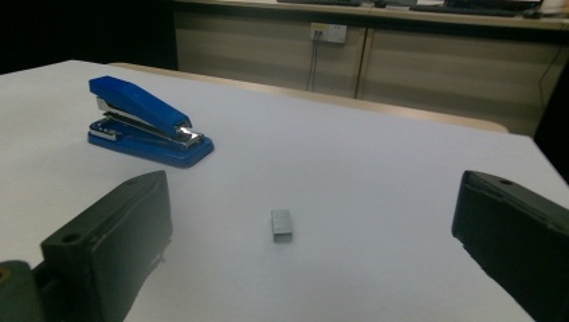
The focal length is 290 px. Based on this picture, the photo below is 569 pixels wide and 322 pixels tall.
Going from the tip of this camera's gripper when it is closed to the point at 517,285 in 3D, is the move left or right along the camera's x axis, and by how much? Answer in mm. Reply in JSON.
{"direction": "right", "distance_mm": 45}

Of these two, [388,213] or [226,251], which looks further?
[388,213]

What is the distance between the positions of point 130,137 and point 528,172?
0.391 metres

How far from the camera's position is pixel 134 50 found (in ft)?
3.638

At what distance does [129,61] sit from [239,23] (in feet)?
2.002

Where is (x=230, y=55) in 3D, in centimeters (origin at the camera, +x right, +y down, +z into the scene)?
(-29.1, -56.5, 157.1)

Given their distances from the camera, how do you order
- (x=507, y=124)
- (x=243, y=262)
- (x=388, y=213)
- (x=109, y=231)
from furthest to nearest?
(x=507, y=124), (x=388, y=213), (x=243, y=262), (x=109, y=231)

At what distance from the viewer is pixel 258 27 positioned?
57.55 inches

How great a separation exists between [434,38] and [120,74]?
51.43 inches

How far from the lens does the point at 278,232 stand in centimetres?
19.7

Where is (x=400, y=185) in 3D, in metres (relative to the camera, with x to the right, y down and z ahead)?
(0.102, 0.022, 0.255)

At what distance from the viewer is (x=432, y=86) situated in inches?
54.70

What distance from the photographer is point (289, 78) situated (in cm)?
153.8

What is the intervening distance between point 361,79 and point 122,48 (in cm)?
106.1

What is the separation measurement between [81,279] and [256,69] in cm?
159.7

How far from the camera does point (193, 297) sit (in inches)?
6.30

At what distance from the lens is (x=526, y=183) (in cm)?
26.2

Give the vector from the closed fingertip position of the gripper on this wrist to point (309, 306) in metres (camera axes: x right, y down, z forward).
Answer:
(0.005, 0.073, 0.045)

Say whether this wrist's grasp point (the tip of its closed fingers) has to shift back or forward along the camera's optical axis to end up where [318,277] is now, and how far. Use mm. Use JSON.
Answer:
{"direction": "forward", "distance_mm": 61}

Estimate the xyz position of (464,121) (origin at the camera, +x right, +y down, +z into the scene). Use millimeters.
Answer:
(273, -59, 438)

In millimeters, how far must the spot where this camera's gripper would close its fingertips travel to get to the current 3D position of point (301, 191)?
133

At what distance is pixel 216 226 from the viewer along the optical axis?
207 mm

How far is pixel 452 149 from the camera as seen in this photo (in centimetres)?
31.1

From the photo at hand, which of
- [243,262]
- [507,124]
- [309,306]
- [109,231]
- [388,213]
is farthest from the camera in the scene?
[507,124]

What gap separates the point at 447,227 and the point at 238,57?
1.523 m

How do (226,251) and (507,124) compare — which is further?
(507,124)

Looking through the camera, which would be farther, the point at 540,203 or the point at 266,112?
the point at 266,112
